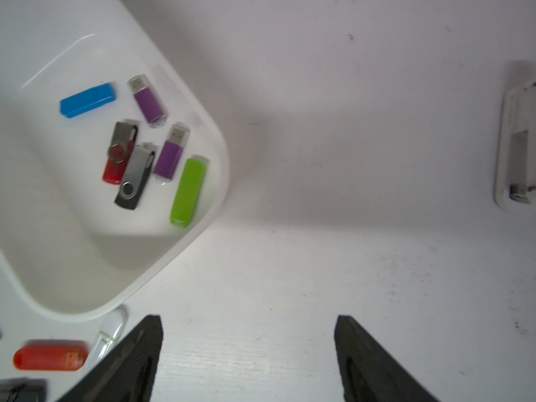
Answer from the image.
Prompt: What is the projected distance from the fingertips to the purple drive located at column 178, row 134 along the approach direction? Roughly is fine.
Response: Estimated 15 cm.

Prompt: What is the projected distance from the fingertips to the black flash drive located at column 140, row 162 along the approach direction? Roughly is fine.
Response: Estimated 14 cm.

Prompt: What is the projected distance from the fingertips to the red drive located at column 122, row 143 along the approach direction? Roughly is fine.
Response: Estimated 14 cm.

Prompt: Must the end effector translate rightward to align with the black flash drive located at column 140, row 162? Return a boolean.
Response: false

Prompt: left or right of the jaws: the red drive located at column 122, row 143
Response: Hmm, left.

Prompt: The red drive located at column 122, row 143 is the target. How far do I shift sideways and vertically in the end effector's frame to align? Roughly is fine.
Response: To line the gripper up with the red drive located at column 122, row 143 in its own frame, it should move 11 cm left and 4 cm up.

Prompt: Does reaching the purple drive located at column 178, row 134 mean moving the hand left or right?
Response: I'm going with left.

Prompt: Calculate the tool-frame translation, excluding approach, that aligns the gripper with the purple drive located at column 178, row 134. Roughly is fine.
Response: It's 6 cm left and 4 cm up in the gripper's frame.

